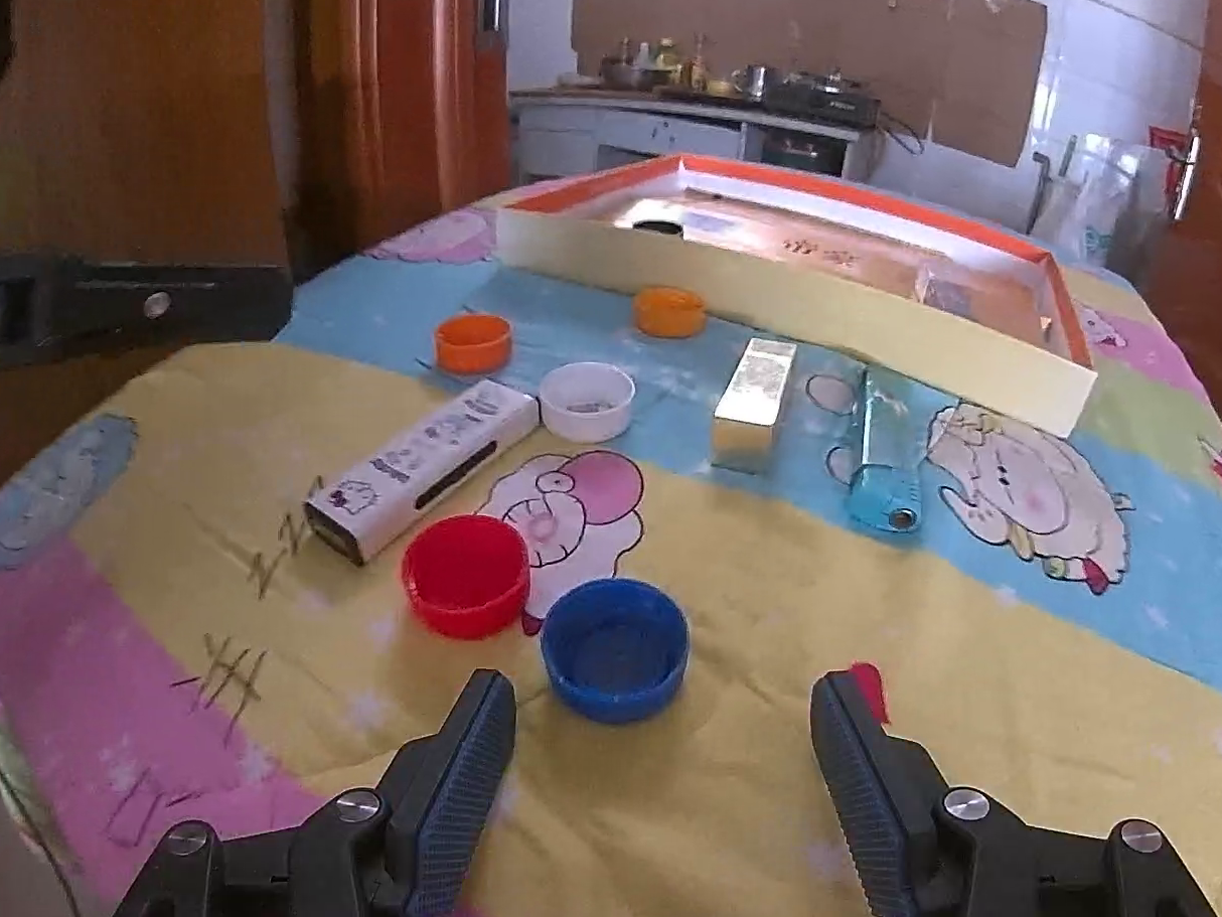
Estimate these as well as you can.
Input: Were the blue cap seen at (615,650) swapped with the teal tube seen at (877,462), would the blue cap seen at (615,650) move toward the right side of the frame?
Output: yes
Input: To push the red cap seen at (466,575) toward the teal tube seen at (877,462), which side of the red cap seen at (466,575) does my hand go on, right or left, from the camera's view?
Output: left
